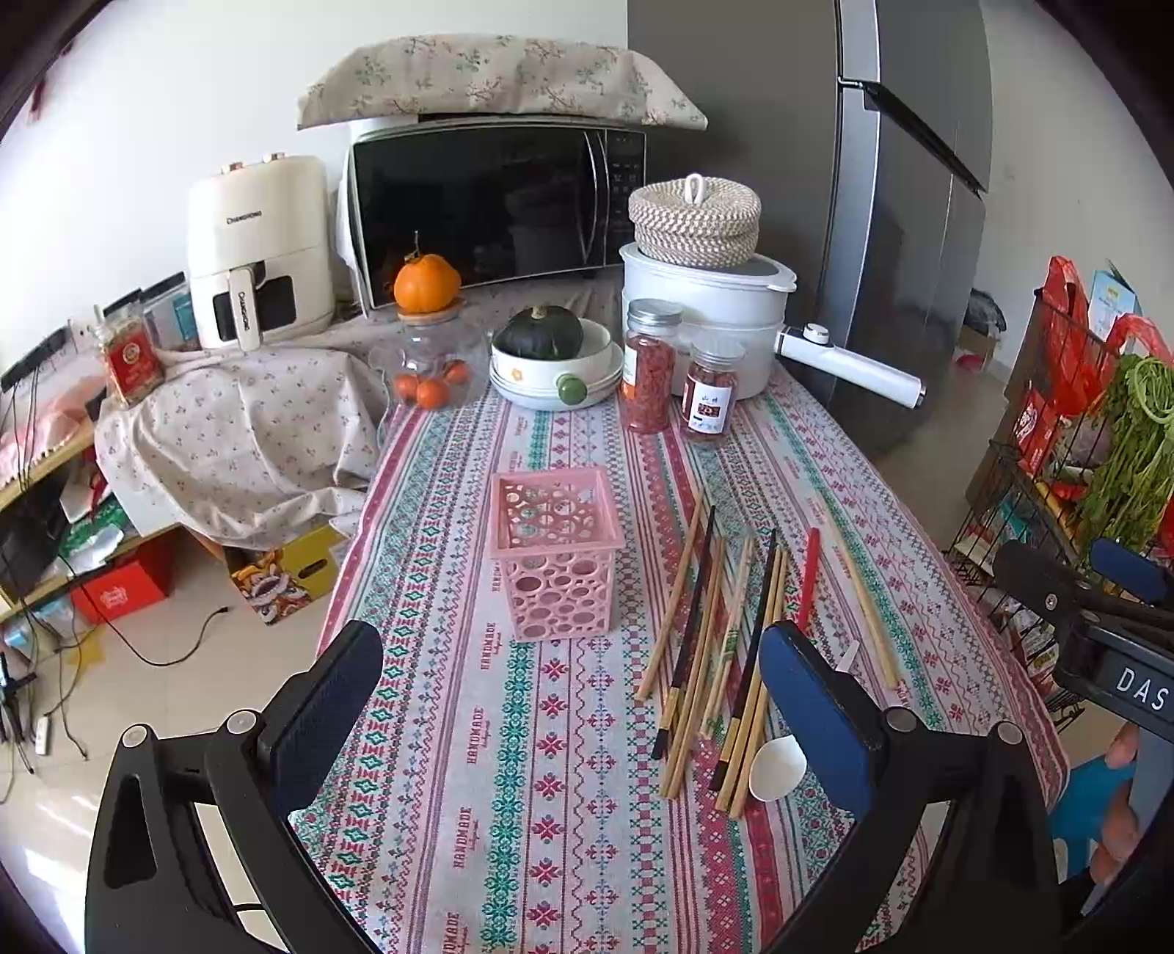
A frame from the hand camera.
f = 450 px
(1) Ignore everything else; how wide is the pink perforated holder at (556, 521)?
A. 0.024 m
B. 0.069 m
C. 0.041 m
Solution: B.
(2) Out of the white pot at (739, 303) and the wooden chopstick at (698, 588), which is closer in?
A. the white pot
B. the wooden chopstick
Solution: B.
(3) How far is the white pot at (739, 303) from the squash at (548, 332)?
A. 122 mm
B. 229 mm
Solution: B.
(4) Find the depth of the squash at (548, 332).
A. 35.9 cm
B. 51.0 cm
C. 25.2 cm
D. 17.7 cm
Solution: B.
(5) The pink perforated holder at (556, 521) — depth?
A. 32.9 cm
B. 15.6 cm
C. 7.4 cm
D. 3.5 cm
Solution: A.
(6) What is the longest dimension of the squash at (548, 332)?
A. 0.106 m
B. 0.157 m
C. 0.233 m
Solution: A.
